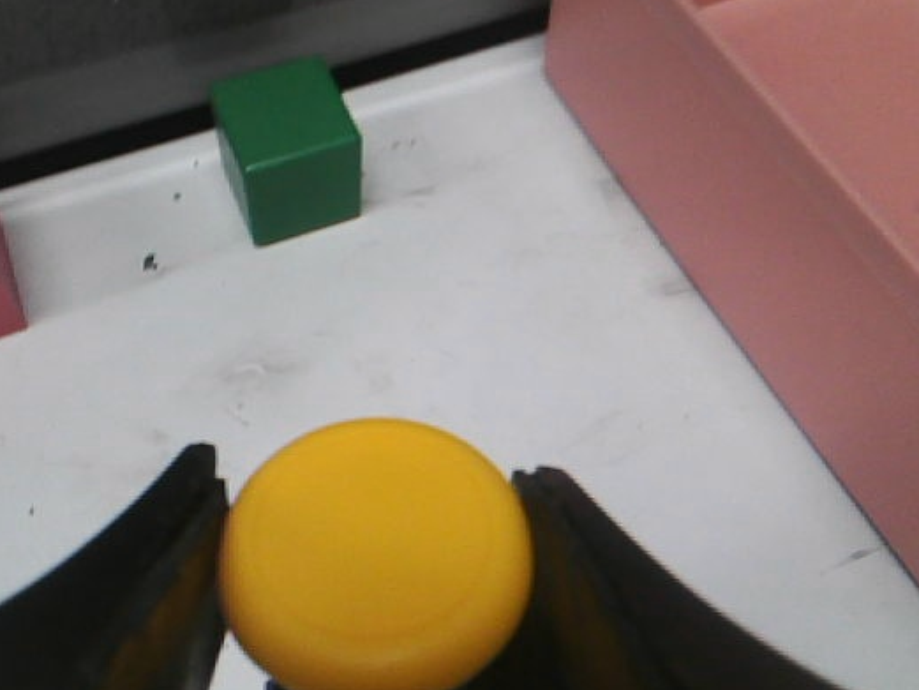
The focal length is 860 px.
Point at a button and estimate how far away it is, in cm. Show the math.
Pixel: (378, 560)
Edge pixels: (269, 675), (482, 454)
Span in pixels = √((482 - 269)² + (675 - 454)²) = 307 px
True span ≈ 3.7 cm
Distance = focal length · true span / span in pixels = 860 · 3.7 / 307 = 10.4 cm
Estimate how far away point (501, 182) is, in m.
0.391
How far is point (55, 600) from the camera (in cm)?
8.0
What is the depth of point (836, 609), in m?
0.294
